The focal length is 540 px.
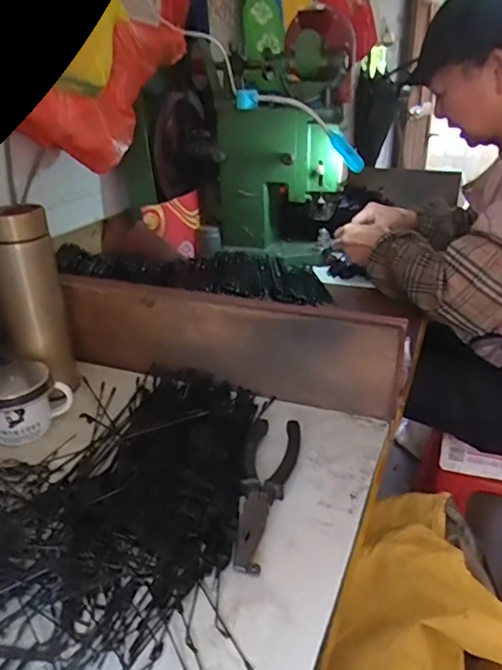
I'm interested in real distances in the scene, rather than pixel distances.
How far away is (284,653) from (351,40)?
0.946 meters

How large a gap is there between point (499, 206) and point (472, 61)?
0.222 meters

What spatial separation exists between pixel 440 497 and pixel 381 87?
197.6 centimetres

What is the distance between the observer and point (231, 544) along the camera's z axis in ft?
1.409

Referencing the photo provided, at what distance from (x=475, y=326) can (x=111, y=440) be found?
1.763 feet

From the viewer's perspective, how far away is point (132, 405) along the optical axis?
2.047 feet

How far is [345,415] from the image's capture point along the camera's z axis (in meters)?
0.596

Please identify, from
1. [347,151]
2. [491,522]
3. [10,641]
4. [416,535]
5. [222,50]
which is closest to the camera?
[10,641]

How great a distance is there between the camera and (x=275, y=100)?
3.101ft

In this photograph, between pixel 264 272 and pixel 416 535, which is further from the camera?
pixel 264 272

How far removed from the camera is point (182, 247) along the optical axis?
108.5 centimetres

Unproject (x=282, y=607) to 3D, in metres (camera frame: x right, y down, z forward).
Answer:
(0.022, 0.196, 0.387)

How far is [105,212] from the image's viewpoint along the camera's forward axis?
99.8cm

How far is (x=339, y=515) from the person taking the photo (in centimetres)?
46.5

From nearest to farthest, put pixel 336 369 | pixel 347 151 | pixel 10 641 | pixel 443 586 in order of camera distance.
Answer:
pixel 10 641 < pixel 336 369 < pixel 443 586 < pixel 347 151

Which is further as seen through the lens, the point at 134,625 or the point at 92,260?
the point at 92,260

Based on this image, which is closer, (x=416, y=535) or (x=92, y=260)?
(x=416, y=535)

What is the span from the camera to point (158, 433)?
21.25 inches

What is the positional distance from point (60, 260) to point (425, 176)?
3.142 ft

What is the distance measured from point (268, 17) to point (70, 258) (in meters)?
0.830

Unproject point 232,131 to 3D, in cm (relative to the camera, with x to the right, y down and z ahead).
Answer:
(-3.5, -37.9, 100.4)

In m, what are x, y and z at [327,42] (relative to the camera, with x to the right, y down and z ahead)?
(0.138, -0.528, 0.970)

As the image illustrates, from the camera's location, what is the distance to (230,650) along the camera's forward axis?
0.360m
